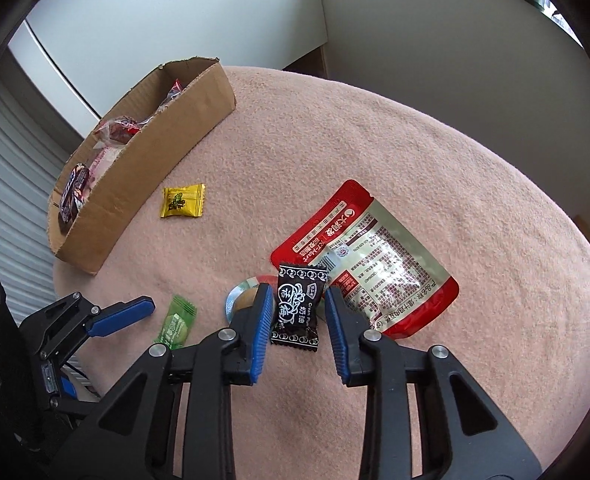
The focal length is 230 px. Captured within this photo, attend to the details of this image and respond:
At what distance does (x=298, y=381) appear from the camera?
0.117 m

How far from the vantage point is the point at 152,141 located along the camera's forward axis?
160mm

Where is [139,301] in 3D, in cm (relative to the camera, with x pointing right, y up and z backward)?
(-11.1, -4.5, -13.3)

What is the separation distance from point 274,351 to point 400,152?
16.9 centimetres

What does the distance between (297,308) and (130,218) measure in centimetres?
18.9

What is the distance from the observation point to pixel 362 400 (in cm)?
10.6

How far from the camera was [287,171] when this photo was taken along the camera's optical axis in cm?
17.2

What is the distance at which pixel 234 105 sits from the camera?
0.215 meters

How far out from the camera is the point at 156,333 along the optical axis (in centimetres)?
14.2

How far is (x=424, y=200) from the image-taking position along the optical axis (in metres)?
0.142

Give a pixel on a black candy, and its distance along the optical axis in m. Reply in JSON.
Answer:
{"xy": [298, 306], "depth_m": 0.120}

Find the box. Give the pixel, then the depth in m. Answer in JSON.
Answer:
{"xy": [152, 172], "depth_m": 0.181}

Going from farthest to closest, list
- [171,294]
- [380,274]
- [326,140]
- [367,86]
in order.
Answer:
[367,86], [326,140], [171,294], [380,274]

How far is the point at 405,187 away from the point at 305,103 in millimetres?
128

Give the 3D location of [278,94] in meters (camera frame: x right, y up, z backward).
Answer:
(-0.018, 0.158, -0.213)

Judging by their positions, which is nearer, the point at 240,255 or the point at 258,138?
the point at 240,255

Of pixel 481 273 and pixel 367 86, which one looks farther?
pixel 367 86

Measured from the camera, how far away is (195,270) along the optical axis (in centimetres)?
15.6

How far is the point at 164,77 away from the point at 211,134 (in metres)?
0.171
